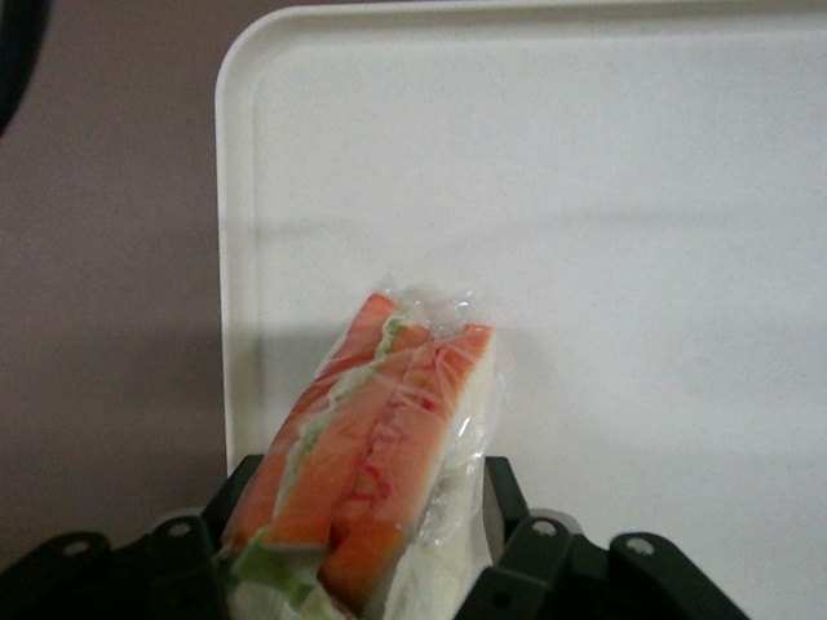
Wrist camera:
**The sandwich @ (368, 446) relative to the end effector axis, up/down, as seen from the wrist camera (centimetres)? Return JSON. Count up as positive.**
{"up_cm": 2.2}

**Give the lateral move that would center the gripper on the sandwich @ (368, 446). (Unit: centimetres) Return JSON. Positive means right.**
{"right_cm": -0.1}

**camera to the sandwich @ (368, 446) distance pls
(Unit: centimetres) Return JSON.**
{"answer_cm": 13.4}

